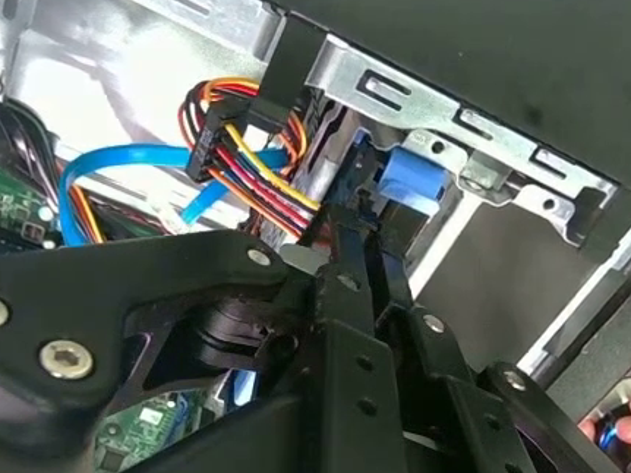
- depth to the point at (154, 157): 19.5 centimeters
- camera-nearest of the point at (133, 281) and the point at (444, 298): the point at (133, 281)
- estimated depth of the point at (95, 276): 8.4 centimeters
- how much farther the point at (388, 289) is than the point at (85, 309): 6.0 centimeters
